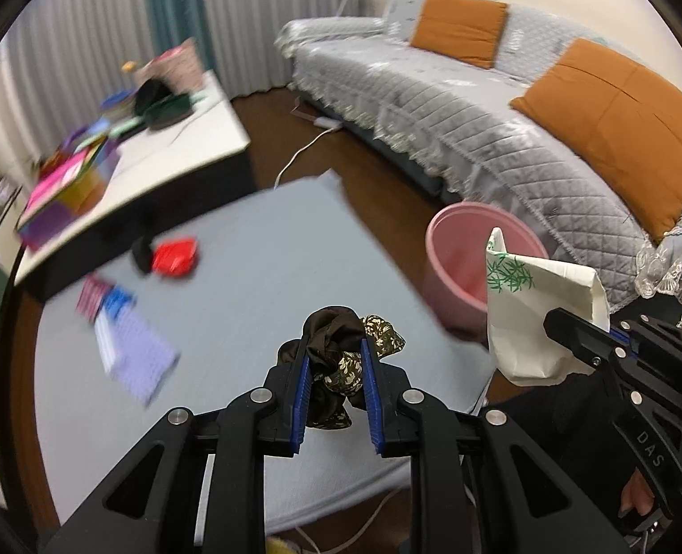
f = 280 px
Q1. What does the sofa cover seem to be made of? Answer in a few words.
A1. Quilted fabric with lacy trim

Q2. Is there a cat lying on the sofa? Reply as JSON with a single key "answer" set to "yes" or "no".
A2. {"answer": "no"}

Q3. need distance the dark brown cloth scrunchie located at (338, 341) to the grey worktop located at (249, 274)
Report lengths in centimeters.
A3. 27.8

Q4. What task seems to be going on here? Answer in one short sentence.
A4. Grippers are handling small items over a table, perhaps to tidy them up.

